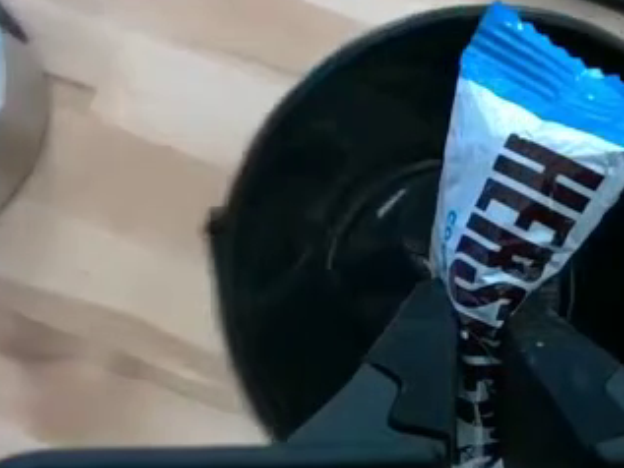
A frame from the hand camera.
Q: Looking at this photo, what's the depth of the spot at pixel (376, 124), in inches? Round it. Digits only.
A: 9
Q: The spot at pixel (504, 368) closer than the spot at pixel (284, 69)? (yes/no)
A: yes
Q: Along the viewing direction, how far away is the blue-and-white candy bar located at (526, 205), in inches? Round it. Digits only.
A: 3
Q: how far away is the spot at pixel (225, 435) from the camera in this shot
Use inches. Round it. Digits only.
A: 11
Q: nearer the camera? the spot at pixel (217, 236) or the spot at pixel (583, 6)
A: spot at pixel (217, 236)
Q: distance from camera to the spot at pixel (514, 87), in inches? Round it. Digits only.
A: 3
Q: What distance separates the blue-and-white candy bar located at (526, 205) from the spot at pixel (504, 368), in inches? Round it. Digits only.
A: 1
